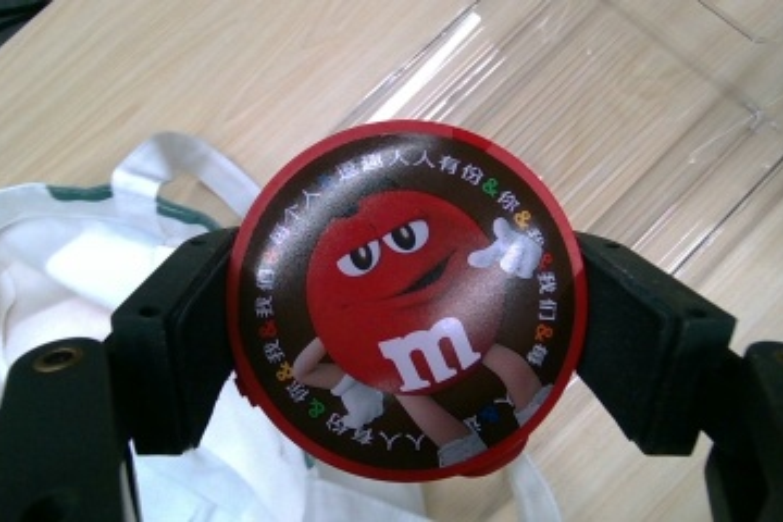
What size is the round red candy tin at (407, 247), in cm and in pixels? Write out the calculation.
Actual span ≈ 5.7 cm
Opposite edges: (407, 122), (407, 479)
Span in pixels = 479 - 122 = 357 px
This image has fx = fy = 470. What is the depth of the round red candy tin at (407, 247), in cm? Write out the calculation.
Depth = focal length * actual span / span in pixels = 470 * 5.7 / 357 = 7.5 cm
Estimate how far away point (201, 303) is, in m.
0.073
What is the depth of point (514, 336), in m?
0.073
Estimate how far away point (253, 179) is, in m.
0.309
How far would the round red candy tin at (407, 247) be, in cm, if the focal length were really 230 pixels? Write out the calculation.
Depth = focal length * actual span / span in pixels = 230 * 5.7 / 357 = 3.7 cm
